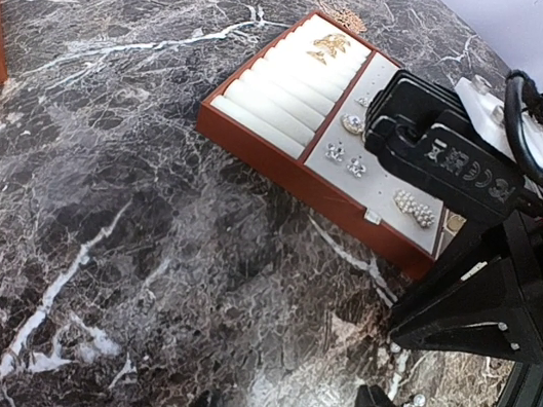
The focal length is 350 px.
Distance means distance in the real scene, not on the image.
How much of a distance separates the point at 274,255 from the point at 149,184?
0.074m

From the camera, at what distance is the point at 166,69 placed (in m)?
0.212

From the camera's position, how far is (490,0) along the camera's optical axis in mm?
457

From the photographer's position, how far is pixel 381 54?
0.259 metres

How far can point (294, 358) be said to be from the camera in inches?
6.18

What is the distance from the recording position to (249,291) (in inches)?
6.54

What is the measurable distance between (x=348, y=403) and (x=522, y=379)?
15.5cm

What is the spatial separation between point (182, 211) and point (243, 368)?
8.2 centimetres

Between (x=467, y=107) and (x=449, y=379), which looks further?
(x=449, y=379)

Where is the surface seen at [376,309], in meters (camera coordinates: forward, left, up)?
(0.182, -0.057, -0.058)

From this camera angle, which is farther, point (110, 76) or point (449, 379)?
point (110, 76)

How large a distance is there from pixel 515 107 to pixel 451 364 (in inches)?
6.71

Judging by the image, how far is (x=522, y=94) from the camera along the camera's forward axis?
3.24 inches

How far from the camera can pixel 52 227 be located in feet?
0.485

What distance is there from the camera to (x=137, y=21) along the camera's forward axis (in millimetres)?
226

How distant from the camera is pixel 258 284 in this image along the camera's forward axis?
16.9 cm

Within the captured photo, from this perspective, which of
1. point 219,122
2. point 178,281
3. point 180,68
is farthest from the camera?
point 180,68

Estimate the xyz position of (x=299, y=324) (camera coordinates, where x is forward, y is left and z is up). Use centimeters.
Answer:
(16.5, -1.3, -5.9)

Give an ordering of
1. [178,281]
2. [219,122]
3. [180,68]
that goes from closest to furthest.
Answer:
[178,281] → [219,122] → [180,68]

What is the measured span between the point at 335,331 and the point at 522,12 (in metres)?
0.606

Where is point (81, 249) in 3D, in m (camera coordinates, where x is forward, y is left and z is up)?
(0.148, 0.089, -0.021)

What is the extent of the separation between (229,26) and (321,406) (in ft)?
0.866

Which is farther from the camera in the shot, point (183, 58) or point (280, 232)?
point (183, 58)
